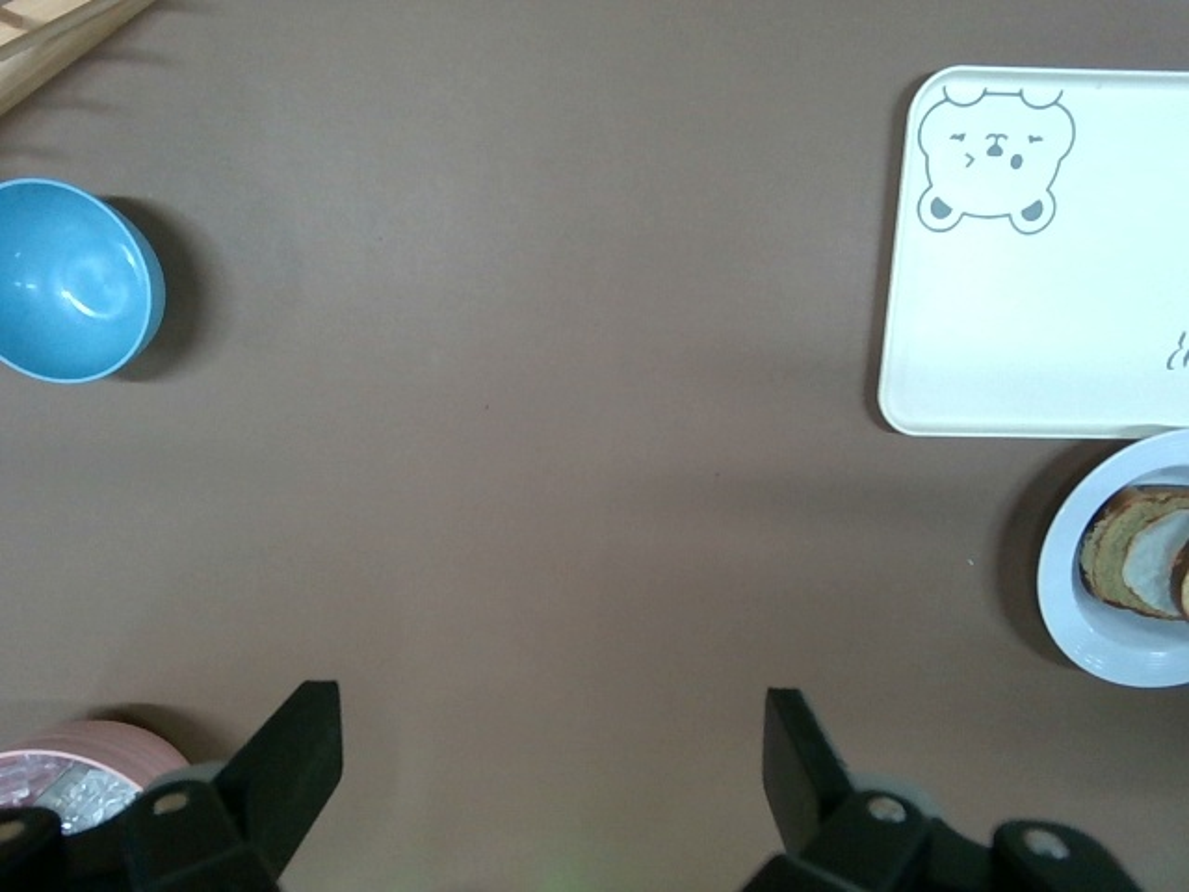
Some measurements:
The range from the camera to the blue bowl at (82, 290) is 0.526 meters.
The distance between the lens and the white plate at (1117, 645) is 0.589 meters.
